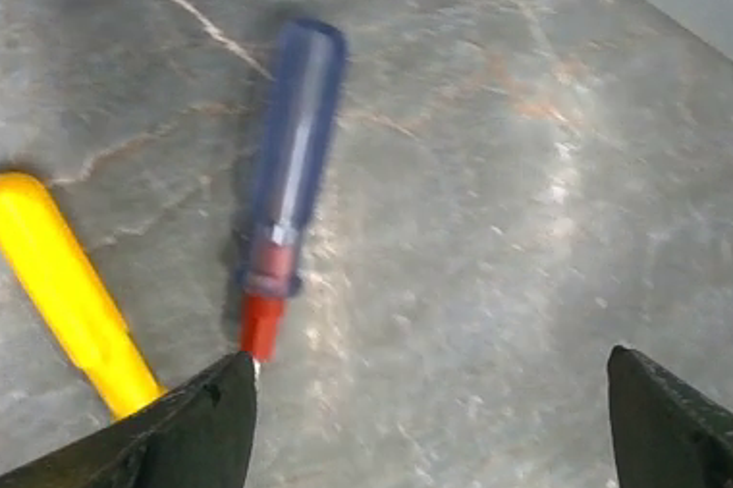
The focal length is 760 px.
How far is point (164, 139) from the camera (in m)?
0.218
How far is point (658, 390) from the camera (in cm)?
12.1
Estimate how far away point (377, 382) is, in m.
0.277
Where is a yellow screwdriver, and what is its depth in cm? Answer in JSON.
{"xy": [26, 220], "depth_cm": 19.6}
